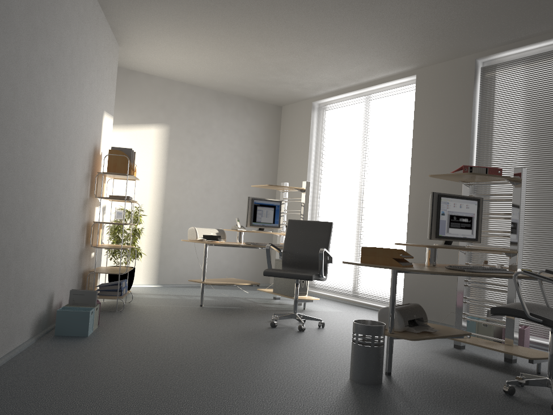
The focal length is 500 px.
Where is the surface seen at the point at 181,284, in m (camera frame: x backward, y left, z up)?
(-7.39, 1.39, -1.13)

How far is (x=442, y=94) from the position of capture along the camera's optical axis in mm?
5791

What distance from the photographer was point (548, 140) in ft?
15.8

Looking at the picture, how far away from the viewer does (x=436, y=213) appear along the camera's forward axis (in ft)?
13.0

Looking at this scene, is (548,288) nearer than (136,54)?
Yes

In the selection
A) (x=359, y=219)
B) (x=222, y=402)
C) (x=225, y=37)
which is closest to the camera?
(x=222, y=402)

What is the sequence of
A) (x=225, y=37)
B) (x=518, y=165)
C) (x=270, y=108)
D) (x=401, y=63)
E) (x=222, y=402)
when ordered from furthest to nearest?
1. (x=270, y=108)
2. (x=401, y=63)
3. (x=225, y=37)
4. (x=518, y=165)
5. (x=222, y=402)

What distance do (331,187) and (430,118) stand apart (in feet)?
6.35

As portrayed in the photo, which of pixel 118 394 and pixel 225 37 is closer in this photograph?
pixel 118 394

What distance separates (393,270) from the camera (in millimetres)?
3414

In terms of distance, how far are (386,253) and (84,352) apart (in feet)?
7.15

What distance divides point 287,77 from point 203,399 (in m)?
5.05

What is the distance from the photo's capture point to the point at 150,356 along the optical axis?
11.3 ft

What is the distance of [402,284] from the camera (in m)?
6.11

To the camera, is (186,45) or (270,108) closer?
(186,45)

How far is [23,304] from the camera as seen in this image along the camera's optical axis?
3387 millimetres

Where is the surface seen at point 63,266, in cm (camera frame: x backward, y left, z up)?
(-432, 183, -51)

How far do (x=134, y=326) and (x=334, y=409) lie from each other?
2293mm

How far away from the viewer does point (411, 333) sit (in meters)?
3.44

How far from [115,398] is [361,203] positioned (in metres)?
4.92

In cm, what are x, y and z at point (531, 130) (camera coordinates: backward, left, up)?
(-498, -251, 76)

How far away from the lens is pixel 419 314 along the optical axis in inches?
145

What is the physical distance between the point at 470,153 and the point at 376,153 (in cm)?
147
